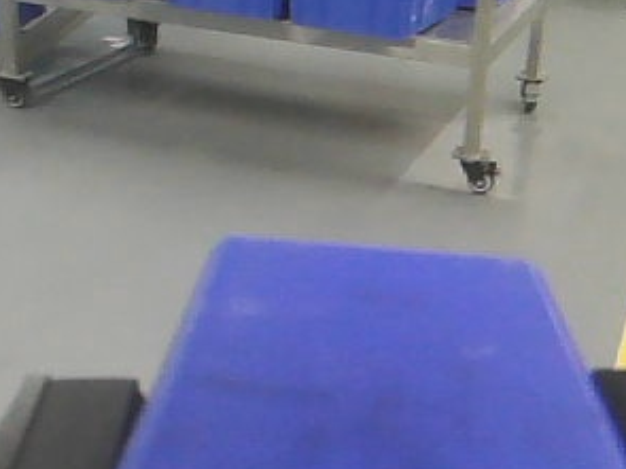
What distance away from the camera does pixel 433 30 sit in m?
2.527

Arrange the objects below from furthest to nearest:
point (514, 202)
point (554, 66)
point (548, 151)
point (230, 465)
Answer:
point (554, 66), point (548, 151), point (514, 202), point (230, 465)

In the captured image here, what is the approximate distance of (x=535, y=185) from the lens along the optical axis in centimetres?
265.6

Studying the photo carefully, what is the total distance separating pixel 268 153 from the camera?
2824 millimetres

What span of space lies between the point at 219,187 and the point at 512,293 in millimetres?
2539

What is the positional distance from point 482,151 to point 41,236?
1.064 meters

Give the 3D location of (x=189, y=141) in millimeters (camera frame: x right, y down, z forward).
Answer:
(-343, -261, 2903)

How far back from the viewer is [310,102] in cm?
318.8

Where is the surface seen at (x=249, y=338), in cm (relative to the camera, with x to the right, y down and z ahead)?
(-0.6, 1.0, 9.9)

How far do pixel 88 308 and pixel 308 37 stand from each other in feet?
2.931

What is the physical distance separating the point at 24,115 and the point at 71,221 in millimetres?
710

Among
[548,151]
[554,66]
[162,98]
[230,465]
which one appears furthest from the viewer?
[554,66]

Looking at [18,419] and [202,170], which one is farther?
[202,170]

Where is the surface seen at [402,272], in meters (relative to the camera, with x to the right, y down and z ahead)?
(0.009, 0.004, 0.111)

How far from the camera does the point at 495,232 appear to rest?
2.419 metres

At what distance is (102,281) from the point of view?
7.265 feet

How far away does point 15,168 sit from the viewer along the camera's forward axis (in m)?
2.710

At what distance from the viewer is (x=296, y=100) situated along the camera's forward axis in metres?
3.204

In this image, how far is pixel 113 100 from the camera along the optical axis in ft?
10.405

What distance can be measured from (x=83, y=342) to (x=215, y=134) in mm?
1061

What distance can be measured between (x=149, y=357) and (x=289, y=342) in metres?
1.904

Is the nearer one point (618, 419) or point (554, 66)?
point (618, 419)

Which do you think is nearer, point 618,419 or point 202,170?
point 618,419
